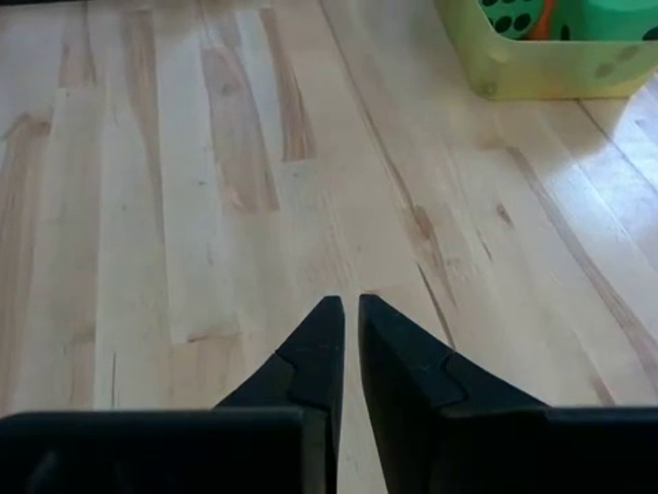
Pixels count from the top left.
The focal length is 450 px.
From where the picture was taken, the surface at (553, 321) is about 31 centimetres away.
Between the surface at (21, 357) and the surface at (565, 84), the one closer to the camera is the surface at (21, 357).
From the lens, the surface at (466, 122) is about 41 centimetres away.
